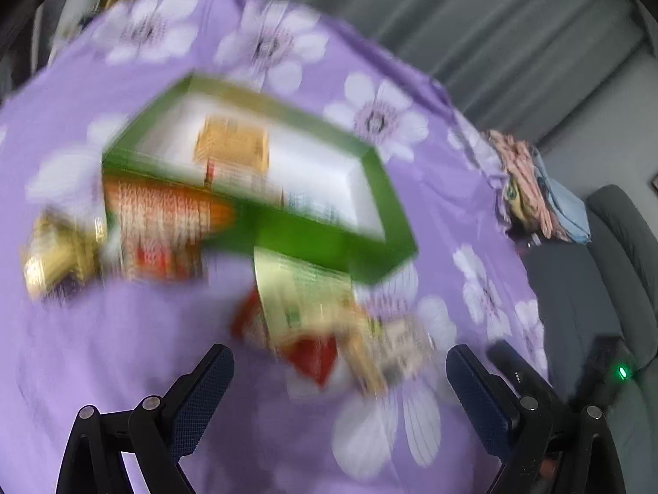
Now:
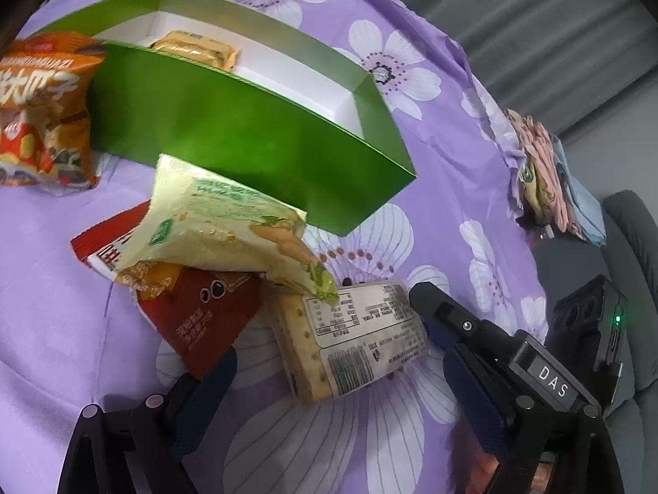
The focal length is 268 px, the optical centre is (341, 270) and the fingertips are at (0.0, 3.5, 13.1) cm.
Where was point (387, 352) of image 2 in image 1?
[410, 361]
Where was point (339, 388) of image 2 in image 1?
[387, 385]
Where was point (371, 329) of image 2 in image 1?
[400, 349]
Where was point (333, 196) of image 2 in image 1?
[364, 263]
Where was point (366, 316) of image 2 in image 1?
[396, 343]
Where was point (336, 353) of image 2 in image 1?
[384, 367]
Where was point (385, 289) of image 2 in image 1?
[405, 322]
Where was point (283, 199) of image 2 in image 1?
[333, 267]
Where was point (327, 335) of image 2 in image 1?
[378, 357]
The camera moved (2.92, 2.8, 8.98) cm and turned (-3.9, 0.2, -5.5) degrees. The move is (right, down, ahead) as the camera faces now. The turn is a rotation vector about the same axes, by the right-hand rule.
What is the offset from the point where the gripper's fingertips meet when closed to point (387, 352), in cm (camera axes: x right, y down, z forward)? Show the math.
Same point in image 1: (410, 361)
Lens distortion: too large to triangulate
Depth ≈ 14.4 cm
Right of the camera ≈ 2.6 cm
Down from the camera ≈ 4.6 cm
From the fingertips = (right, down, depth) - fingertips = (2.6, 4.6, 14.4) - (0.0, 3.5, 13.1) = (2.6, 1.1, 1.3) cm
If I closed now, would that point be between the fingertips? maybe
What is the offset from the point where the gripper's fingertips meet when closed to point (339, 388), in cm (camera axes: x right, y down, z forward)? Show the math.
Same point in image 1: (387, 385)
Lens distortion: too large to triangulate
Depth ≈ 11.5 cm
Right of the camera ≈ -0.1 cm
Down from the camera ≈ 5.5 cm
From the fingertips = (right, down, depth) - fingertips = (-0.1, 5.5, 11.5) - (0.0, 3.5, 13.1) = (-0.1, 2.0, -1.6) cm
If I closed now, would that point be between the fingertips? maybe
